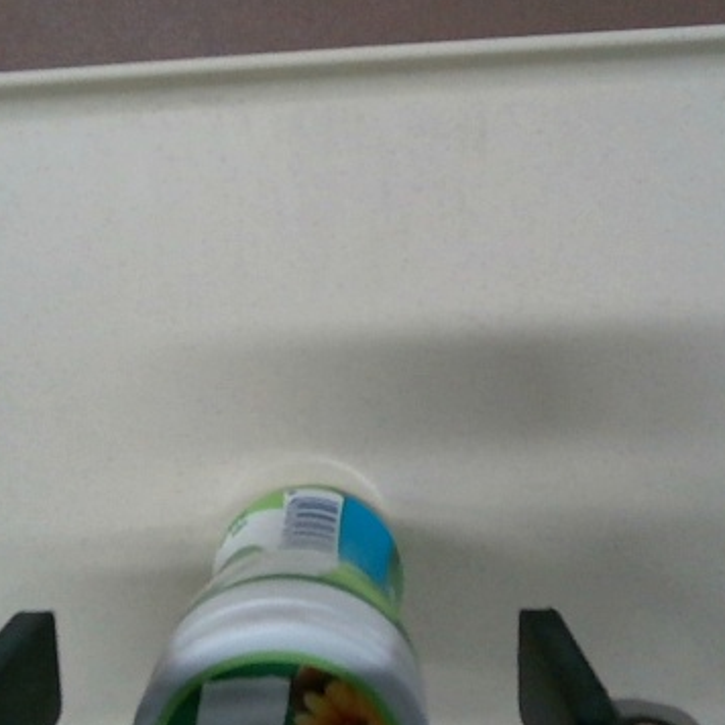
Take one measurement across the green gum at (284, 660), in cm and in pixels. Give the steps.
Actual size ≈ 4.7 cm
Endpoints: (159, 660), (416, 660)
Size in the image = 416 - 159 = 257 px
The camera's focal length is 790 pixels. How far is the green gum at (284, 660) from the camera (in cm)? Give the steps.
Distance from the camera = focal length × actual size / size in the image = 790 × 4.7 / 257 = 14.4 cm
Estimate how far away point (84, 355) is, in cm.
21.2
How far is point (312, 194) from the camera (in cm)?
20.5
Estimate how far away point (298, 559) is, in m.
0.168
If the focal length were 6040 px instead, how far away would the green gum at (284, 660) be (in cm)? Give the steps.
Distance from the camera = focal length × actual size / size in the image = 6040 × 4.7 / 257 = 110.5 cm
